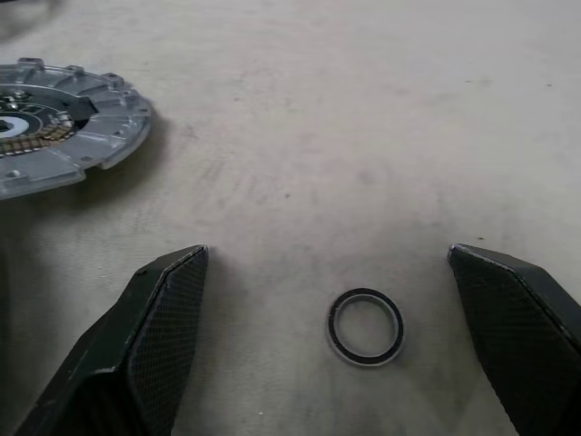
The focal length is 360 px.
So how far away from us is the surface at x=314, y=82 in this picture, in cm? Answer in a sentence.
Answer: Looking through the camera, the surface at x=314, y=82 is about 14.7 centimetres away.
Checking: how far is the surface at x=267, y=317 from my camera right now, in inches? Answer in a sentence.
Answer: From the lens, the surface at x=267, y=317 is about 3.7 inches away.
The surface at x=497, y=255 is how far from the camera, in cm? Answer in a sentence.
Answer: From the lens, the surface at x=497, y=255 is about 8.3 centimetres away.
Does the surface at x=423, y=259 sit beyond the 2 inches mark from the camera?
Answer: Yes.
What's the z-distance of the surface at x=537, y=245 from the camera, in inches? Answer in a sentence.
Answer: The camera sees the surface at x=537, y=245 at a depth of 4.2 inches.
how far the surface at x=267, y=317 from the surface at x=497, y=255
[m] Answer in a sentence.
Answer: The distance from the surface at x=267, y=317 to the surface at x=497, y=255 is 0.058 metres.
